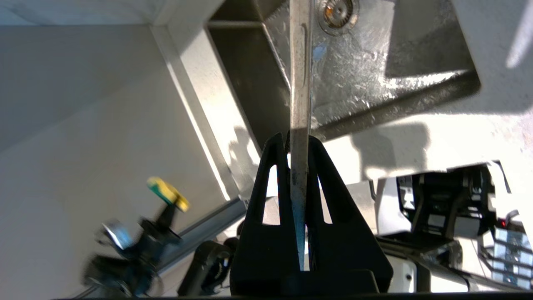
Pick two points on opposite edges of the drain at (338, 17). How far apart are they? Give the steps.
Actual size ≈ 10.7 cm
Endpoints: (317, 17), (357, 17)
Size in the image = 357 - 317 = 40 px
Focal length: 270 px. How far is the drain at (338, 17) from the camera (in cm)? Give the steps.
Distance from the camera = focal length · actual size / size in the image = 270 · 10.7 / 40 = 72.2 cm
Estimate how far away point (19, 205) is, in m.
0.62
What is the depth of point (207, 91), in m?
0.82
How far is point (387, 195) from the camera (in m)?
1.24
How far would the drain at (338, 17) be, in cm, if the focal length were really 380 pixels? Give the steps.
Distance from the camera = focal length · actual size / size in the image = 380 · 10.7 / 40 = 101.6 cm
